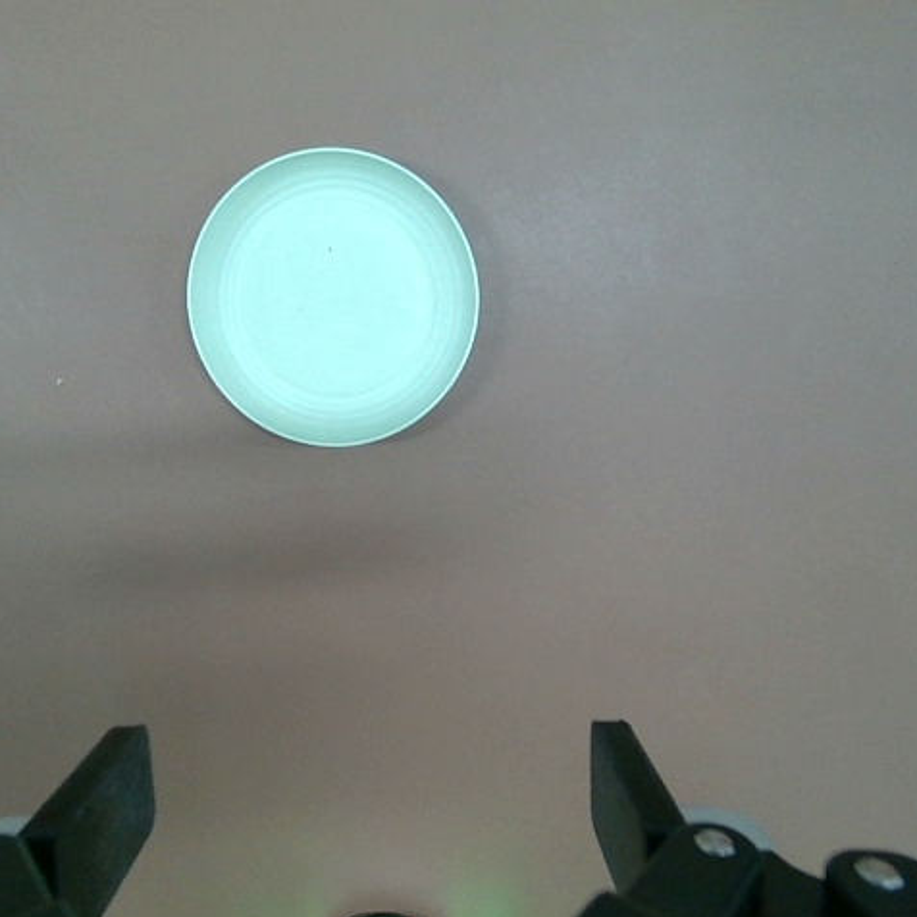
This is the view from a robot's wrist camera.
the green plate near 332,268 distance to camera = 58.6 centimetres
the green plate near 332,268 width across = 22.3 centimetres
